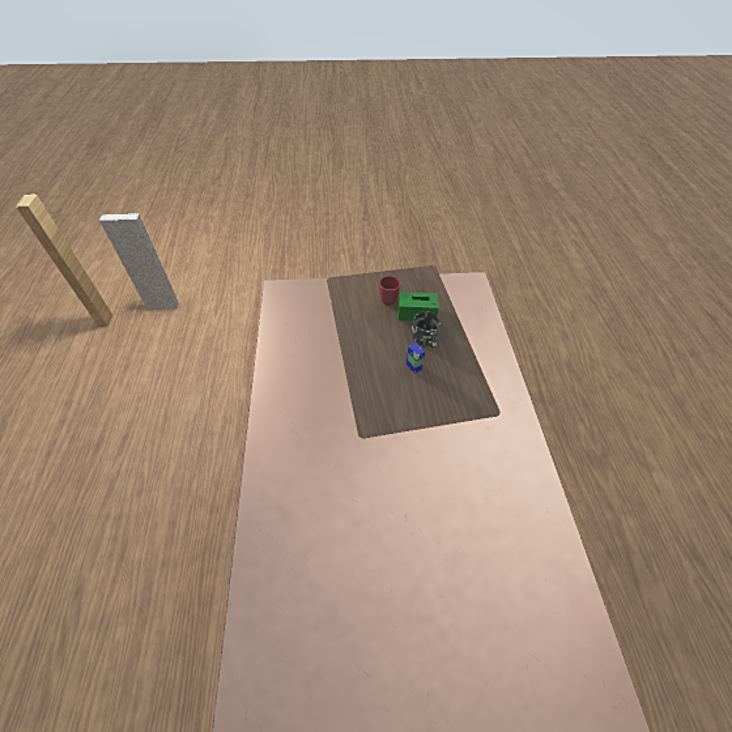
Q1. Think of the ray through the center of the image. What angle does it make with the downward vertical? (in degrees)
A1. Around 38°

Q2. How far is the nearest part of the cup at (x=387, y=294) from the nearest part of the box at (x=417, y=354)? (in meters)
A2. Around 0.213 m

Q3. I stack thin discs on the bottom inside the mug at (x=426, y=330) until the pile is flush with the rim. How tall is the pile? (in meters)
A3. Around 0.062 m

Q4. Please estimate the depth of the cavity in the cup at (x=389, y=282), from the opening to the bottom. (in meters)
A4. Around 0.071 m

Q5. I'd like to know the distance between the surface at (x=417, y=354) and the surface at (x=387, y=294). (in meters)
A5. Around 0.260 m

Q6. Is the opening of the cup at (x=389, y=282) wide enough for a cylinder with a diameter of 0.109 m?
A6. No

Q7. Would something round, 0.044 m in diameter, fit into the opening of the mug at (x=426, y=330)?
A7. Yes

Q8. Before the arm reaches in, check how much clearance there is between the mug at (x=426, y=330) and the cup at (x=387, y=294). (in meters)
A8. Around 0.108 m

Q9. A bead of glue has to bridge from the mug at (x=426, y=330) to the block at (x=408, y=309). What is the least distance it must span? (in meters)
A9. Around 0.023 m

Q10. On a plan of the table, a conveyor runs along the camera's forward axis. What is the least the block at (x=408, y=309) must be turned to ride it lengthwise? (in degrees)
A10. Around 88°

